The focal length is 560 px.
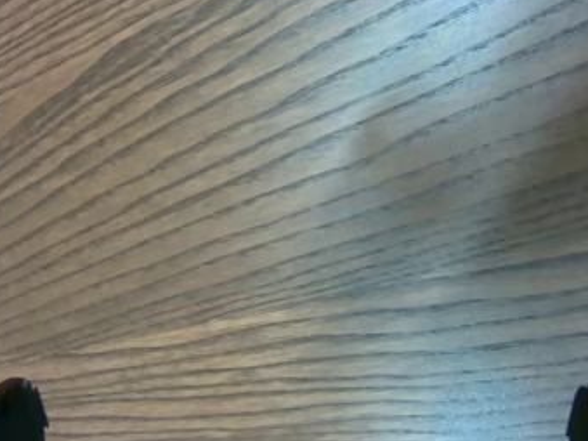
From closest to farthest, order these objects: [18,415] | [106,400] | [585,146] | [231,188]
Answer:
1. [18,415]
2. [585,146]
3. [231,188]
4. [106,400]

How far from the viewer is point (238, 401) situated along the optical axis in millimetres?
251

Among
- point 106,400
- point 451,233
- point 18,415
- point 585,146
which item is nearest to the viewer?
point 18,415

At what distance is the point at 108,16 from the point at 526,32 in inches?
6.02

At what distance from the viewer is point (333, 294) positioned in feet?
0.712

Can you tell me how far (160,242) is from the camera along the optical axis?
0.787 feet

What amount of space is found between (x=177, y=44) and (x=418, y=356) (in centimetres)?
14.8

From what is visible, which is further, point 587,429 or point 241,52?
point 241,52

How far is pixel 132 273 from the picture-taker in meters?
0.251

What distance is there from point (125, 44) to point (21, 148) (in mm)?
76

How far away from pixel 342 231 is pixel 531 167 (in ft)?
0.226

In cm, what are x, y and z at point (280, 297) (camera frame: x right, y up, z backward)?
(-0.6, -3.1, -22.7)

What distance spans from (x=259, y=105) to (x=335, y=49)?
3.5cm

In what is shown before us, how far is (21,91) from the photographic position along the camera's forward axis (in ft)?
0.799

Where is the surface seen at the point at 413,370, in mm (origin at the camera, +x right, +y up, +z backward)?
(45, -57, -214)

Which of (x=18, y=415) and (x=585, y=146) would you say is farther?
(x=585, y=146)

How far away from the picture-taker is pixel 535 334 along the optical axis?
0.193 meters

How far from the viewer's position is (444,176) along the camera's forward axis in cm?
18.8

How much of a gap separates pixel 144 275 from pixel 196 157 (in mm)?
62

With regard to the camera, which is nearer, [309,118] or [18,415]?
[18,415]

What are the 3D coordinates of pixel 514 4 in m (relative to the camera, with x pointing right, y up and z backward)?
(0.066, 0.065, -0.165)

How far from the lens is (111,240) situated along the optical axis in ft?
0.820

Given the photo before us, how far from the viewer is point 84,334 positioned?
273mm
